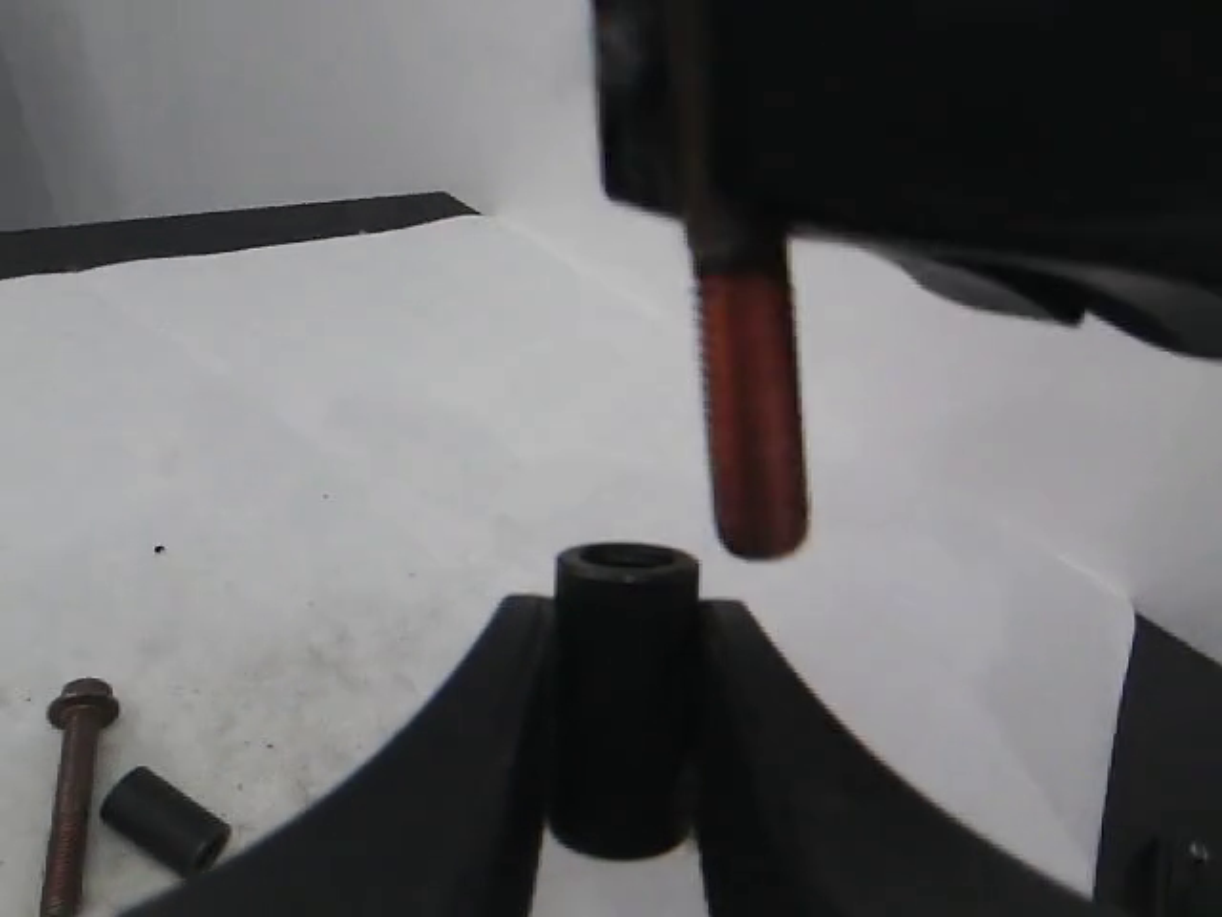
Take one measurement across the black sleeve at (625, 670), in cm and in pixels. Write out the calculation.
True size ≈ 3.6 cm
Edges: (618, 860), (631, 544)
Size in pixels = √((631 − 618)² + (860 − 544)²) = 316 px
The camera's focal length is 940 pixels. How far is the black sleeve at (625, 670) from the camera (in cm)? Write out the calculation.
Depth = focal length × true size ÷ size in pixels = 940 × 3.6 ÷ 316 = 10.7 cm
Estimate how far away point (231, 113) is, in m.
0.92
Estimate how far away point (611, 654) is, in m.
0.10
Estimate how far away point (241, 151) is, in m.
0.93
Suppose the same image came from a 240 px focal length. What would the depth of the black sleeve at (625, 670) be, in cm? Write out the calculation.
Depth = focal length × true size ÷ size in pixels = 240 × 3.6 ÷ 316 = 2.7 cm
